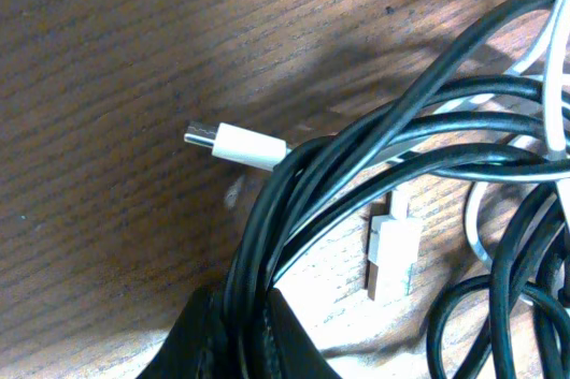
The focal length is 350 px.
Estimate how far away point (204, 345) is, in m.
0.061
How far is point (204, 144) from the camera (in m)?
0.085
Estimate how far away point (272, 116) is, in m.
0.089
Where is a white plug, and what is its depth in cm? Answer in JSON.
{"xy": [395, 228], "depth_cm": 10.1}
